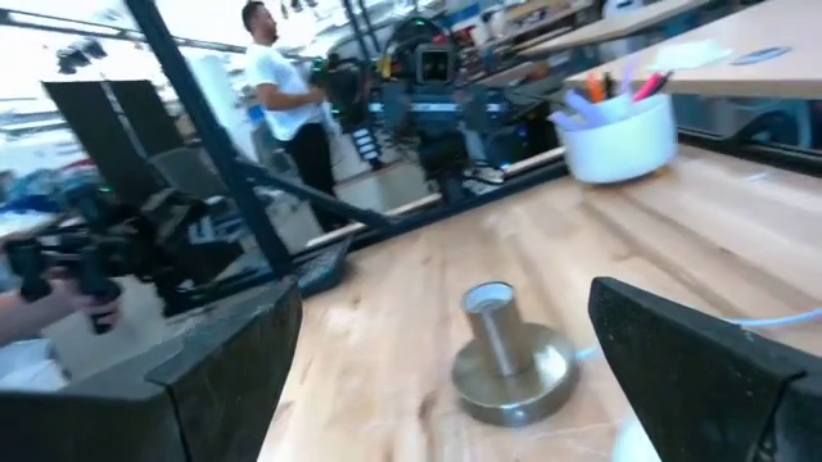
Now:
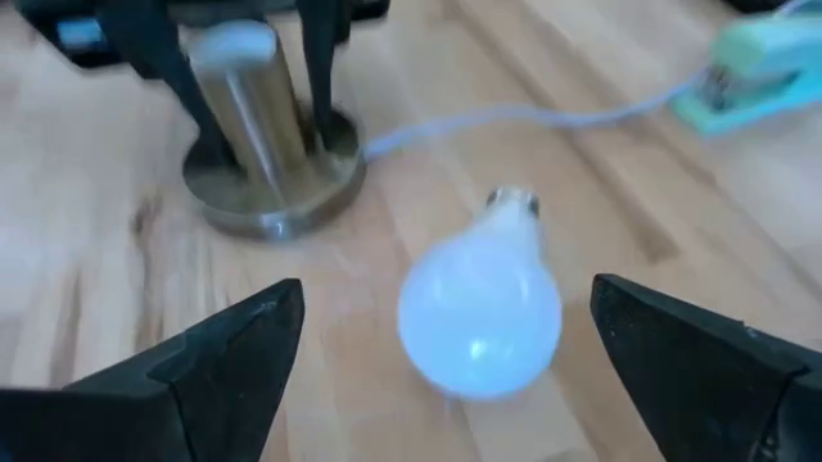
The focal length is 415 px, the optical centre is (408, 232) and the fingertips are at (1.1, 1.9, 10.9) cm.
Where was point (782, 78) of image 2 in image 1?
out of view
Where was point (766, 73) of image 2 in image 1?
out of view
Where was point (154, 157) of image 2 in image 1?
[431, 367]
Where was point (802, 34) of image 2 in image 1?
out of view
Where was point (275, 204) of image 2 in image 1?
[513, 397]
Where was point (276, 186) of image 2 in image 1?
[513, 384]
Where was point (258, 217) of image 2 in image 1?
[503, 405]
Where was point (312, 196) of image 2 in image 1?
[538, 391]
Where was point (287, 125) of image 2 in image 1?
[520, 342]
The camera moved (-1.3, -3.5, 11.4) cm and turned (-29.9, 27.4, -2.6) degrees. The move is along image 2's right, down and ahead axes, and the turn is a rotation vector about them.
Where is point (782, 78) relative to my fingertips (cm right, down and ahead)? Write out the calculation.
Match in image 1: out of view, so can't triangulate
Depth by eye: about 24.0 cm
Right of the camera: about 22.0 cm
Down from the camera: about -9.0 cm
From the fingertips = (right, down, depth) - fingertips = (22.0, -9.0, 24.0) - (1.1, 1.9, 10.9) = (20.9, -10.9, 13.1) cm
Between the fingers? no
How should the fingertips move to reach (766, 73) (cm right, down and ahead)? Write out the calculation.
Match in image 1: out of view, so can't triangulate
Depth by eye: about 22.5 cm
Right of the camera: about 19.7 cm
Down from the camera: about -8.7 cm
From the fingertips = (right, down, depth) - fingertips = (19.7, -8.7, 22.5) - (1.1, 1.9, 10.9) = (18.6, -10.6, 11.6) cm
Between the fingers? no
